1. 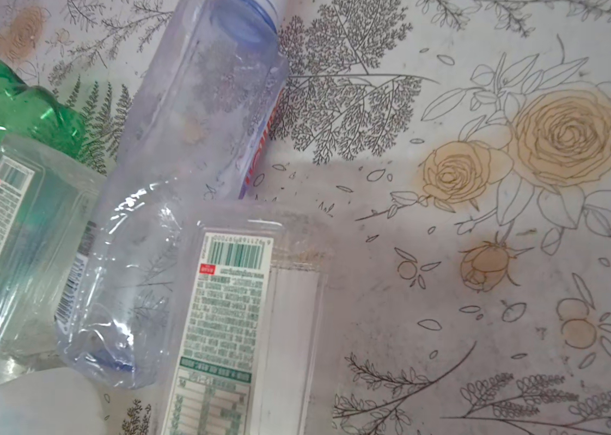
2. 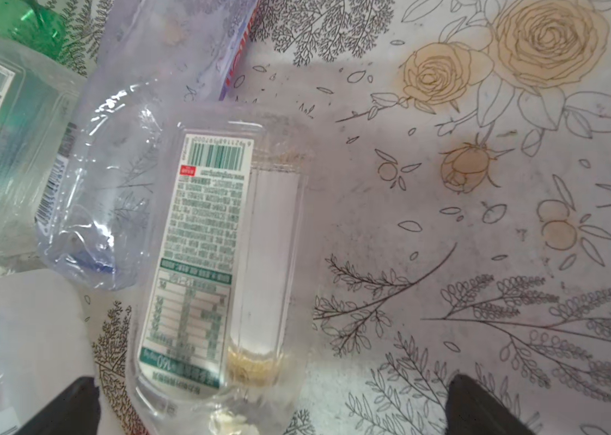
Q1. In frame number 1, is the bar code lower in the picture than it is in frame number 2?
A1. yes

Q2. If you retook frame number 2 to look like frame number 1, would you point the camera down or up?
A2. up

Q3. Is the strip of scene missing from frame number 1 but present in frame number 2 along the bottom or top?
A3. bottom

